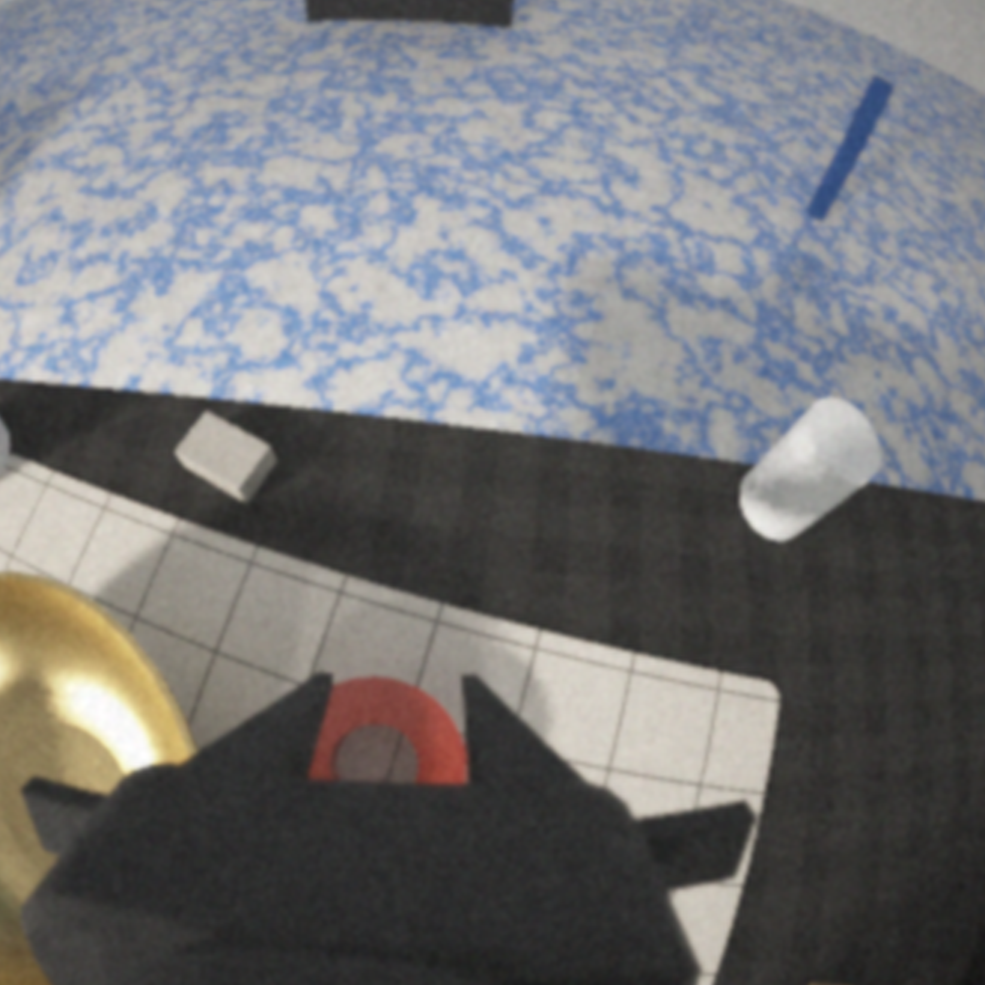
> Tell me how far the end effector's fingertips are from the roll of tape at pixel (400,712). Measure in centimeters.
approximately 6.7 cm
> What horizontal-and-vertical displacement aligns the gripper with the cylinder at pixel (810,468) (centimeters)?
right 16.3 cm, then up 4.6 cm
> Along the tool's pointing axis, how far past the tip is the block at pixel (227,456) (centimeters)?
approximately 11.6 cm
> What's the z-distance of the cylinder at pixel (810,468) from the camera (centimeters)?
approximately 20.9 cm
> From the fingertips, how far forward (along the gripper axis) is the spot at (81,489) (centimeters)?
approximately 11.9 cm
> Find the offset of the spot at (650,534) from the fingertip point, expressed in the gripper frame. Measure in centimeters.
right 10.7 cm, then up 1.1 cm, then forward 11.4 cm
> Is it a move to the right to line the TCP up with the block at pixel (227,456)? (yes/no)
no
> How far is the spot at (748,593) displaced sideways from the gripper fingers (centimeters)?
right 15.4 cm
